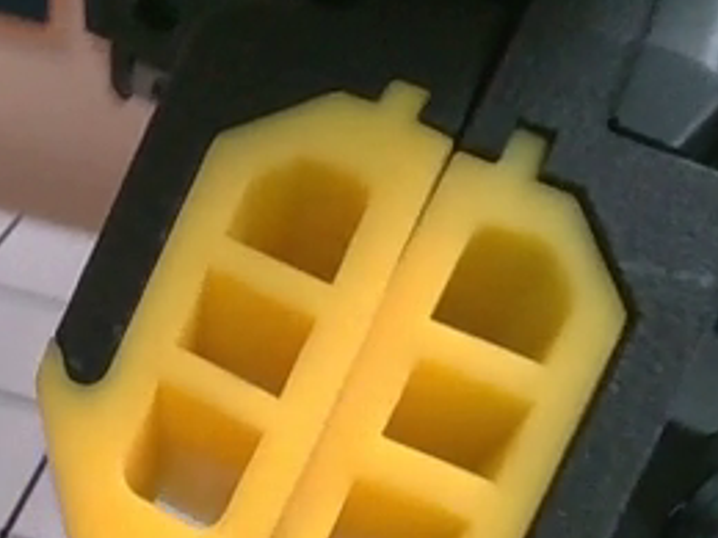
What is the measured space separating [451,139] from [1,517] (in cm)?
43.4

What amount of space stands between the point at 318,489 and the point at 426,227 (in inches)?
0.99

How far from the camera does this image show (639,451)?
98 millimetres

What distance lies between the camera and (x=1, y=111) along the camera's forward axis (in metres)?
0.77

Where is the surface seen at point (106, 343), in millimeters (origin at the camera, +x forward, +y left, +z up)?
(96, 23, -7)

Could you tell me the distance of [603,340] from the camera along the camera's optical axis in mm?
100

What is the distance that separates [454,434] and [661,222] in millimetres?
26

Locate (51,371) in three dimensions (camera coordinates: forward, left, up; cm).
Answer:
(9.5, 2.8, -0.9)

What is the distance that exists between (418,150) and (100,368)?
34 mm

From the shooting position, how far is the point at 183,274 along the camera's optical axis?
0.10m

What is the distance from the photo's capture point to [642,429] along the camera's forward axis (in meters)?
0.10

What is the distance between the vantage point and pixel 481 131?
102 millimetres

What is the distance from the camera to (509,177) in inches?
4.01

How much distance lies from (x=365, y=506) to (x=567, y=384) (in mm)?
20

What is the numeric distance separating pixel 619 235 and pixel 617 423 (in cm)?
1.6

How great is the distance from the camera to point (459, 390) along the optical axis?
0.10m

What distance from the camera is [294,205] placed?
0.347 ft

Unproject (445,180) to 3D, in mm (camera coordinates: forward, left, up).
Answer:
(101, -7, 8)
